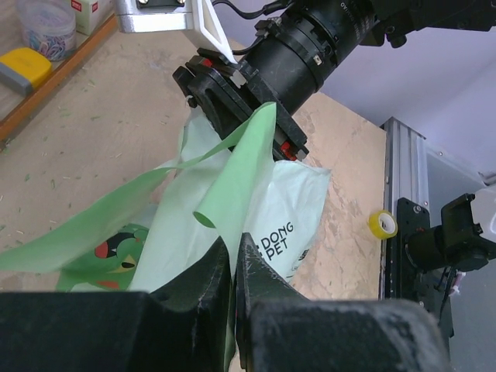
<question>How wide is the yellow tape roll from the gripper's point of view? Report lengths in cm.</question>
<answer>4.7 cm</answer>
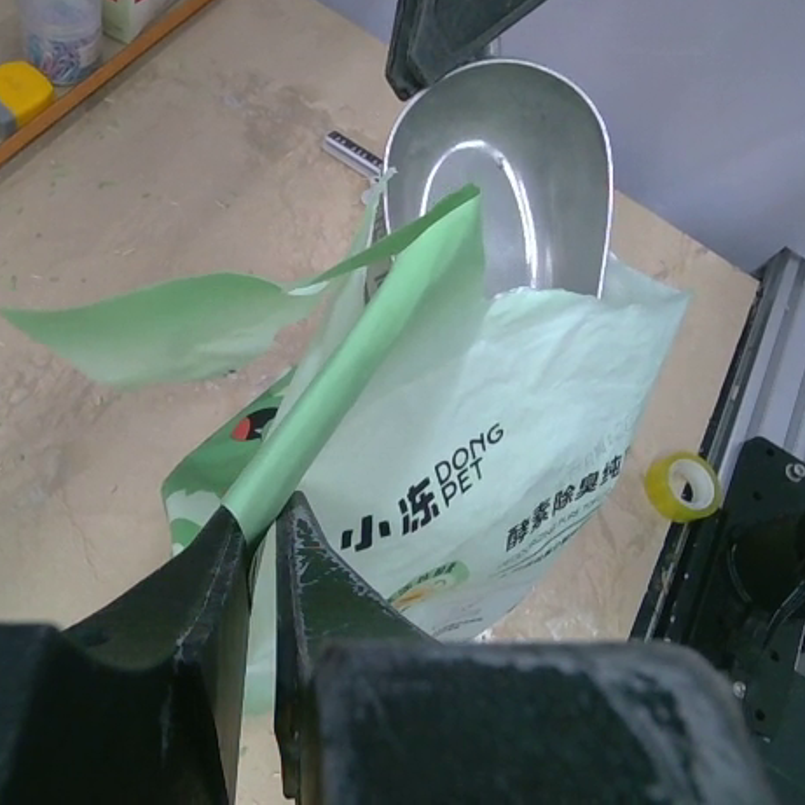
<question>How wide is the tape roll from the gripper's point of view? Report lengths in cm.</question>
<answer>5.3 cm</answer>
